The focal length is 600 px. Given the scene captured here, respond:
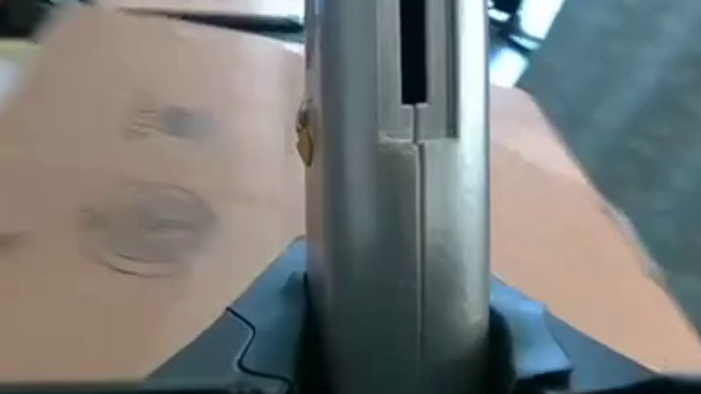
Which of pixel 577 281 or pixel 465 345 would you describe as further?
pixel 577 281

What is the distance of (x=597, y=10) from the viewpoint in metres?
1.792

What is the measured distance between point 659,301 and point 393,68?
245mm

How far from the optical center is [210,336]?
2.68 inches

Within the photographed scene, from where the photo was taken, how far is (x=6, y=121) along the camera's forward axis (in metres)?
0.244

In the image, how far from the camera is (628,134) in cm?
173.2

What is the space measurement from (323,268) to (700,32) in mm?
1760

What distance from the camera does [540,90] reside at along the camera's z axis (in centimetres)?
199.7

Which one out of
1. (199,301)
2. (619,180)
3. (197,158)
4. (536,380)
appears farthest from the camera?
(619,180)

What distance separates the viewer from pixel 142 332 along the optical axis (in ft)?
0.620

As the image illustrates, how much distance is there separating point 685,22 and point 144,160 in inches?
66.24

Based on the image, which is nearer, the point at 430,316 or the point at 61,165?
the point at 430,316

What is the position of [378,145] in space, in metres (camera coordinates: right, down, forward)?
(0.003, -0.006, 0.071)

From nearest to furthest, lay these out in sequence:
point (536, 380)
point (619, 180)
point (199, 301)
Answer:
point (536, 380) → point (199, 301) → point (619, 180)

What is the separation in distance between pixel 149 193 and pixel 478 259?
188mm

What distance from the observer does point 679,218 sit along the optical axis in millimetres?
1623

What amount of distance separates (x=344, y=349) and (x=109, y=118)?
0.226 m

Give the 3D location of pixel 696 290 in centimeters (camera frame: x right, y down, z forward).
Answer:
(89.5, 24.1, 160.7)

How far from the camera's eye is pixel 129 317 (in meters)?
0.192

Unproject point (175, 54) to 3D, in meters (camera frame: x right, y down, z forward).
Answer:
(-0.097, -0.079, 0.320)

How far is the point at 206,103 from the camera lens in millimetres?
291

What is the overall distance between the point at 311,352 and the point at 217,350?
13 mm

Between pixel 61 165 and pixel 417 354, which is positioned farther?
pixel 61 165
